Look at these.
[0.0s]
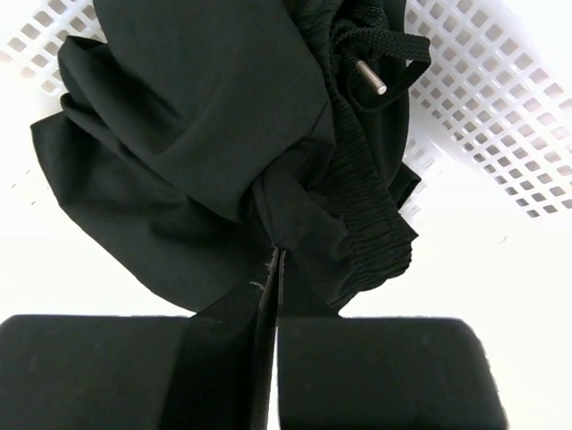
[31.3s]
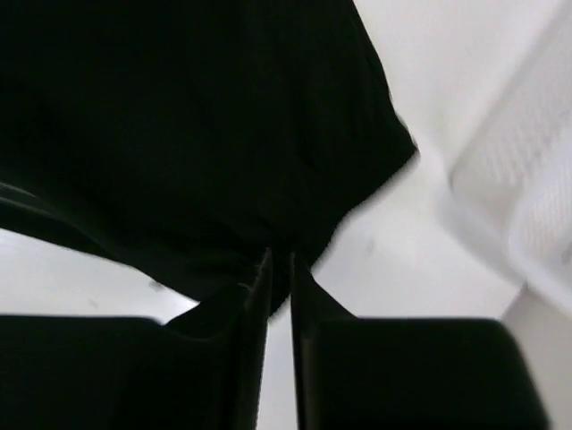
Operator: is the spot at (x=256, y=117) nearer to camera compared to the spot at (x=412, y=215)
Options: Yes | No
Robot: Yes
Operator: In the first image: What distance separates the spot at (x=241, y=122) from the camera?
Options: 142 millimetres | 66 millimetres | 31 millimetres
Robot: 142 millimetres
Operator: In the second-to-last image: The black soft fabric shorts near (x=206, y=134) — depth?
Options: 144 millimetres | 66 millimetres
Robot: 144 millimetres
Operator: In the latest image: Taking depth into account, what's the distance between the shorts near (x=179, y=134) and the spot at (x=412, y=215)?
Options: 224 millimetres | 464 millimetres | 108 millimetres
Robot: 224 millimetres
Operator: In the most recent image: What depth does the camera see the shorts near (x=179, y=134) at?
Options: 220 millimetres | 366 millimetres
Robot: 220 millimetres
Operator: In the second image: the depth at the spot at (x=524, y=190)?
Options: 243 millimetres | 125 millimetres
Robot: 243 millimetres
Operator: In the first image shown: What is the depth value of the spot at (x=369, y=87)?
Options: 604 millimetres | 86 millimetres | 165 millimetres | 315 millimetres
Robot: 165 millimetres
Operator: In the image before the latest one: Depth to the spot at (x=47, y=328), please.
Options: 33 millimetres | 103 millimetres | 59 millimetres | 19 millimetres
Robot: 33 millimetres
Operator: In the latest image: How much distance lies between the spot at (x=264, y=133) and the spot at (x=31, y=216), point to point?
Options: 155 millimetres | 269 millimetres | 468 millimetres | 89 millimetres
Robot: 155 millimetres
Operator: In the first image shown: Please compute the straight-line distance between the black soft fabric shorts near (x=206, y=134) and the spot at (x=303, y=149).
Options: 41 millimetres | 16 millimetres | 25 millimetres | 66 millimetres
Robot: 41 millimetres
